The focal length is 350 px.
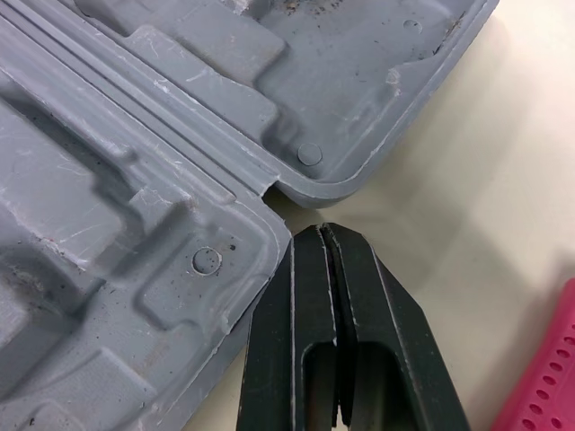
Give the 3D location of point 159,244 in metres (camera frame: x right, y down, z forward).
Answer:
(-0.033, 0.008, 0.094)

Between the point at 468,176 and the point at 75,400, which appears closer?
the point at 75,400

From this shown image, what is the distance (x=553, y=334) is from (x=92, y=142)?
136 millimetres

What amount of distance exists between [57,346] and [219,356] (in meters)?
0.04

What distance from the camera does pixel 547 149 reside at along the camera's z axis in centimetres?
12.4

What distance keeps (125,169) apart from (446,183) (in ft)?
0.32

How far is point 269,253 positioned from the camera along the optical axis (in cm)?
8.9

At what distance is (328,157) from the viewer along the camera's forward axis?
0.11 m

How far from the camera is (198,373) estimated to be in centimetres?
8.4

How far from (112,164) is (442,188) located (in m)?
0.10

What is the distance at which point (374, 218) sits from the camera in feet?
0.35

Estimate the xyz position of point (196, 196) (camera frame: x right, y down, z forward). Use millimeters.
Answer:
(-23, -5, 92)

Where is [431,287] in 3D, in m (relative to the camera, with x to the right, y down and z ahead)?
(0.043, 0.022, 0.104)

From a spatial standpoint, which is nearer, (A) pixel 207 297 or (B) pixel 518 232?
(A) pixel 207 297

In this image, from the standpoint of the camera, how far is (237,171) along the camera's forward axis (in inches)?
3.61

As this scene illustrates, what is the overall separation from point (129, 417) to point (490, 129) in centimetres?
14.0

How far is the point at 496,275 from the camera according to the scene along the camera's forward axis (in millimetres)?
107

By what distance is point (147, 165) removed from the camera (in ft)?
0.31

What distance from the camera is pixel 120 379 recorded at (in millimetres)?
86
